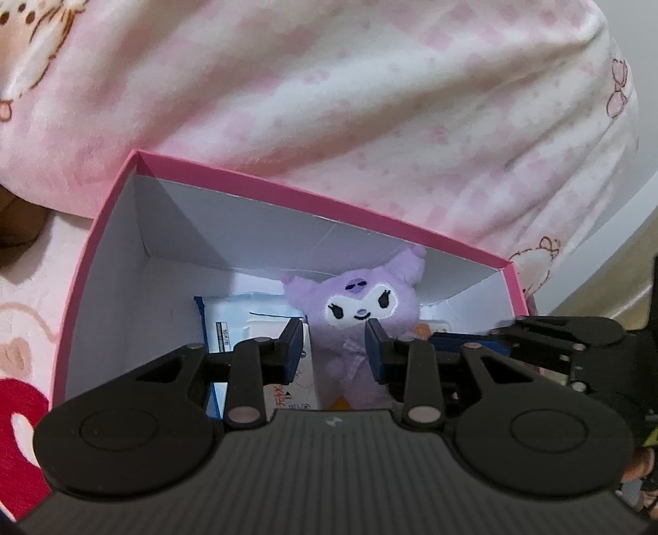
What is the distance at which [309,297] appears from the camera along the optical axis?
0.222 metres

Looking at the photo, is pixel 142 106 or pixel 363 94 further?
pixel 363 94

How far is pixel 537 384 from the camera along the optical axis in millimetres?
64

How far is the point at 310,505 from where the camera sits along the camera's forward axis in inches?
1.48

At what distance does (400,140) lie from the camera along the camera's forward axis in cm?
18.4

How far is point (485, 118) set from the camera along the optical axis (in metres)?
0.181

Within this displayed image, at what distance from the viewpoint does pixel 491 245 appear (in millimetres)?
261

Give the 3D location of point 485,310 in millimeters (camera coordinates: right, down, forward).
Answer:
(139, 46, 257)

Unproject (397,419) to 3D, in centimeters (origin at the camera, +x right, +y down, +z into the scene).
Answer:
(1.4, 3.6, 6.1)

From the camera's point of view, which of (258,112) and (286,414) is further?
(258,112)

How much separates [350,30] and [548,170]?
20.6 centimetres

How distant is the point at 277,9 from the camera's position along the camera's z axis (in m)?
0.109

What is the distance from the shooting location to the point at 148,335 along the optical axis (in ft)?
0.591

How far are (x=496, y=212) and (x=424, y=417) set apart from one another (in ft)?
0.737

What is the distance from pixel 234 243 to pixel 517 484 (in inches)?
7.42

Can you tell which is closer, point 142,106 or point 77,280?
point 77,280

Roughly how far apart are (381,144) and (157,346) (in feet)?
0.658

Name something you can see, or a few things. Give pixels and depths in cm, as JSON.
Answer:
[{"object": "box", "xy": [313, 198], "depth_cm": 16.0}]
